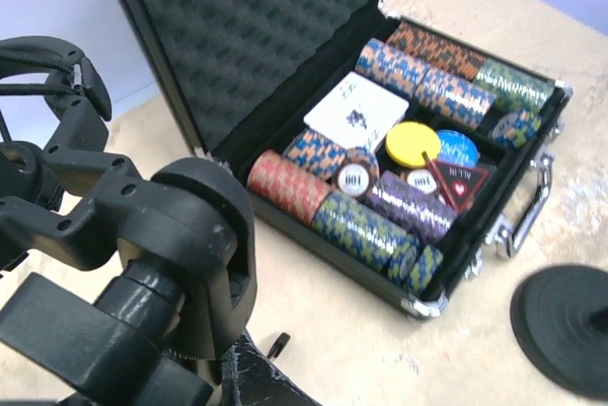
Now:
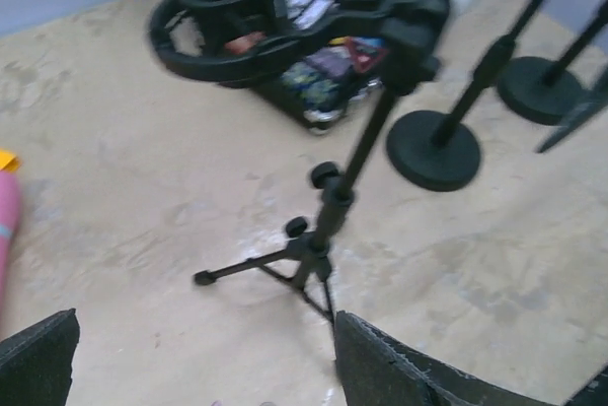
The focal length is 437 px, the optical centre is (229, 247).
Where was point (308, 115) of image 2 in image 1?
[403, 304]
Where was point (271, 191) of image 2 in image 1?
out of view
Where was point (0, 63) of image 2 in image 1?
out of view
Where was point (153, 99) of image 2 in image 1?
hidden
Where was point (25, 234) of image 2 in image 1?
out of view
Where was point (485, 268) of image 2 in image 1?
out of view
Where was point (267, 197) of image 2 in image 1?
out of view
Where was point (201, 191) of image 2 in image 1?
out of view
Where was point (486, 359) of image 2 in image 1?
out of view
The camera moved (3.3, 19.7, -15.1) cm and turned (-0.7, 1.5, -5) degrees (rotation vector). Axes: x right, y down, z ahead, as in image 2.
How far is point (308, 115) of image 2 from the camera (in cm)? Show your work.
Same point in image 1: (403, 304)
Lens distortion: small
Without the rotation = (403, 304) rotated by (0.7, -1.5, 5) degrees = (384, 312)
Shift in y = 312 - 115 = 197 px
Pixels from centre = 312 - 247 = 65 px
Depth = (focal length * move down - pixels from centre * move ahead) / shift = (437 * 19.7 - 65 * (-15.1)) / 197 = (8608.9 - (-981.5)) / 197 = 9590.4 / 197 = 48.7 cm
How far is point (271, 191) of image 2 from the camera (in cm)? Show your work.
Same point in image 1: out of view, so can't triangulate
Depth by eye: about 47.1 cm
